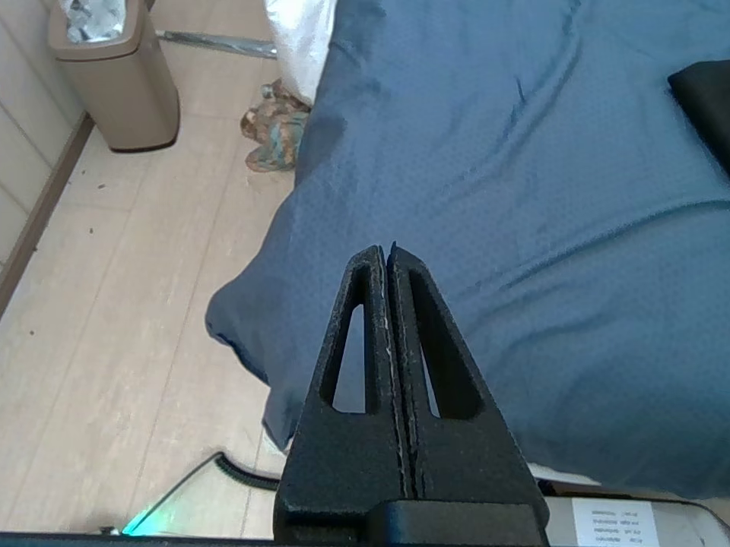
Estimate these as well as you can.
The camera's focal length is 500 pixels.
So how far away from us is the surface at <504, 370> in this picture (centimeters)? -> 37.3 centimeters.
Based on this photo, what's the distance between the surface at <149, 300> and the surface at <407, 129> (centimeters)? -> 72.0 centimeters.
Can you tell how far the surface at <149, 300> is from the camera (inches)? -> 38.1 inches.
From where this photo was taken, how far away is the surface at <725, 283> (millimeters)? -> 397 millimeters.
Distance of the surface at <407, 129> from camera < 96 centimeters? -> Yep.
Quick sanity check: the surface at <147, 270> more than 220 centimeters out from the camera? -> Nope.
